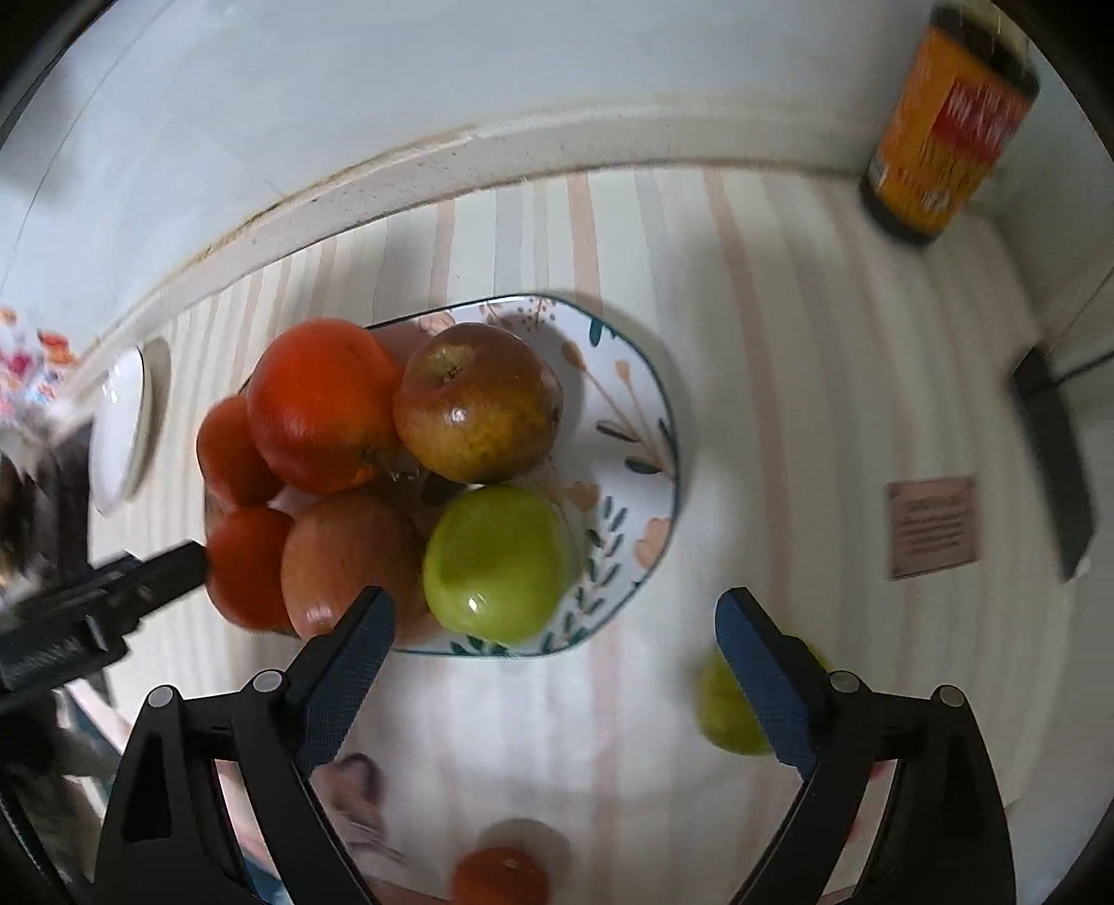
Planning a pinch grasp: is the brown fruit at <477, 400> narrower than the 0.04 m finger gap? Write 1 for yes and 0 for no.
0
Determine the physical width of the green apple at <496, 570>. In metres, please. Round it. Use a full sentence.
To grasp the green apple at <496, 570>, the gripper must open about 0.05 m.
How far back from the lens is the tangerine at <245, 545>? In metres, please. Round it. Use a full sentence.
From the viewpoint of this photo, the tangerine at <245, 545> is 0.15 m away.
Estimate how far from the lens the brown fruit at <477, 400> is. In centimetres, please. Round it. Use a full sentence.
The distance from the camera to the brown fruit at <477, 400> is 14 cm.
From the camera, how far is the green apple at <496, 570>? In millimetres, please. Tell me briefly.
The green apple at <496, 570> sits 139 mm from the camera.
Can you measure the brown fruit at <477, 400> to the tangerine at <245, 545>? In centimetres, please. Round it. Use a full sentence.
In the real scene, the brown fruit at <477, 400> and the tangerine at <245, 545> are separated by 13 cm, point to point.
